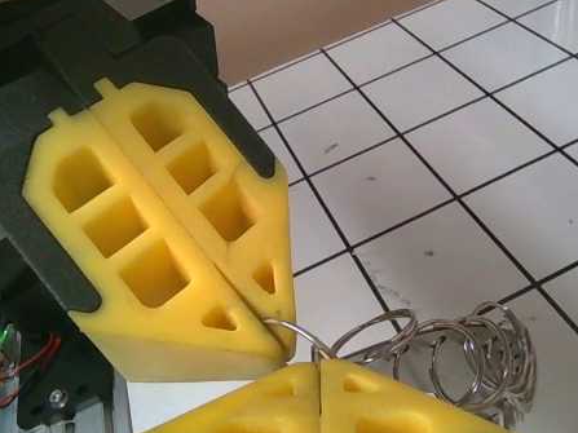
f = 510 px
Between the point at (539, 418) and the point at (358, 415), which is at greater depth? point at (539, 418)
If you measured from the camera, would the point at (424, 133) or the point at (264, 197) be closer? point at (264, 197)
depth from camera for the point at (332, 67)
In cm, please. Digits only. 60.0
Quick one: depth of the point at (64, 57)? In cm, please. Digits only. 10.5
